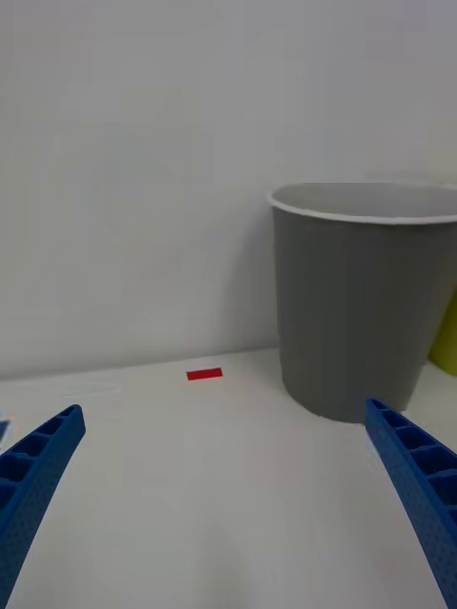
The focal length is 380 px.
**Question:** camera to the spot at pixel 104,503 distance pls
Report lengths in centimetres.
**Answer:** Around 33.3 cm

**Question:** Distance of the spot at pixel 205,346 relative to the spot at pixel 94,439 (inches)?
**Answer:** Around 7.6 in

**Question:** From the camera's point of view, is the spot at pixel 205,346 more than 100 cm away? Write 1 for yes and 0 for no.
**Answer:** 0

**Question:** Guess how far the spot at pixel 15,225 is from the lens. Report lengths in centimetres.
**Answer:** Around 42.0 cm

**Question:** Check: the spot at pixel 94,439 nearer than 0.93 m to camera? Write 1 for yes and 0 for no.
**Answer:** 1

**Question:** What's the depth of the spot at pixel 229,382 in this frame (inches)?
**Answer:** Around 19.2 in

